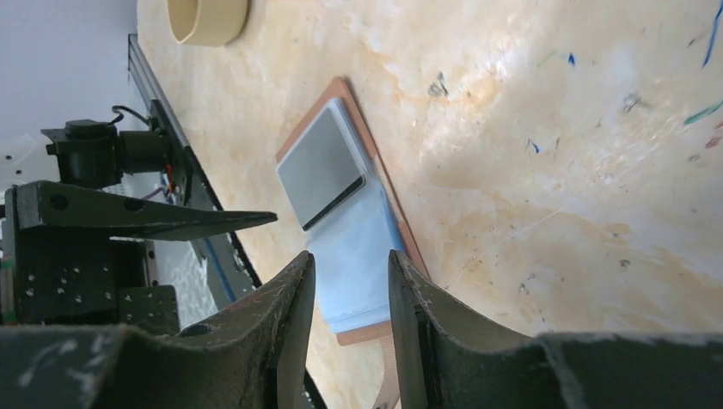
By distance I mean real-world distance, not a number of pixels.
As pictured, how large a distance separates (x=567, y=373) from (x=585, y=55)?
137 millimetres

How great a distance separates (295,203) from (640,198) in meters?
0.212

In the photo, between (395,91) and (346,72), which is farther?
(346,72)

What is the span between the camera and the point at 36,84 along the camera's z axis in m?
0.684

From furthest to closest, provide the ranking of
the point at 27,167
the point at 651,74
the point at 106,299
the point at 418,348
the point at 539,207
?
the point at 27,167 → the point at 106,299 → the point at 539,207 → the point at 651,74 → the point at 418,348

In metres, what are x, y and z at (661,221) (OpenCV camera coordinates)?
(0.099, 0.006, 0.122)

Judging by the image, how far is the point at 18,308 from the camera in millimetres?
154

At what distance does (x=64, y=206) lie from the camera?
0.568 feet

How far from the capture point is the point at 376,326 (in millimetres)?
232

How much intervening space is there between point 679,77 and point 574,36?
0.036 metres

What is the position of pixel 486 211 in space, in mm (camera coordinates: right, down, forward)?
(58, 3, 172)

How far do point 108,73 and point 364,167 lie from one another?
766 mm

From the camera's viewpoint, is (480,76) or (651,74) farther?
(480,76)

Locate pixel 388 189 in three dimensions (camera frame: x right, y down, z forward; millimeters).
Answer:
(15, -9, 217)

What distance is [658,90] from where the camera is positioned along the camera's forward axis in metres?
0.118

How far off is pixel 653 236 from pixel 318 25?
0.222 meters

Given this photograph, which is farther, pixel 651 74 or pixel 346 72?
pixel 346 72

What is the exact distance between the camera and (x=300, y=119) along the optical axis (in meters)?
0.284

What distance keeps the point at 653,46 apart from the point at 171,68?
0.569 m

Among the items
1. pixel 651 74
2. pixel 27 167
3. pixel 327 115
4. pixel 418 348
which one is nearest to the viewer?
pixel 418 348

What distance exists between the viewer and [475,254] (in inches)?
7.05

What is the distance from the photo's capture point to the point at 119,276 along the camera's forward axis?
0.225 metres

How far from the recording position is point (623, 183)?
12.8cm
